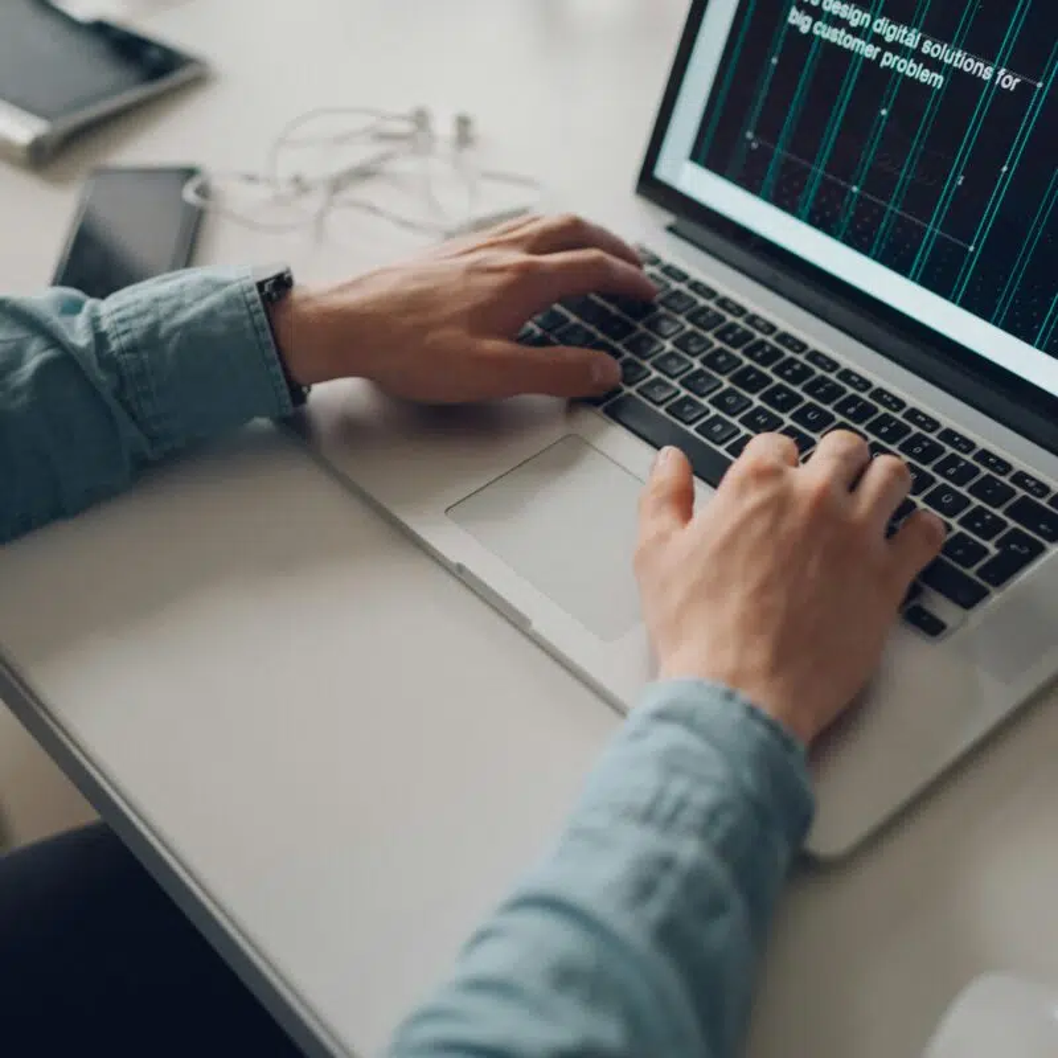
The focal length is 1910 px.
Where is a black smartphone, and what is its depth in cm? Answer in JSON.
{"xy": [128, 230], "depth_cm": 104.5}
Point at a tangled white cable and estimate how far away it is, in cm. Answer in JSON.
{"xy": [359, 165], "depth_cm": 110.4}
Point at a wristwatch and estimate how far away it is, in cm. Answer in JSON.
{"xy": [271, 296], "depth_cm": 93.4}
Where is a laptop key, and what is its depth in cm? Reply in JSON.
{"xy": [668, 435], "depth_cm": 91.5}
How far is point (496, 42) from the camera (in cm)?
124.9
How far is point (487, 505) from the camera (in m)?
0.89
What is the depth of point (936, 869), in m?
0.77
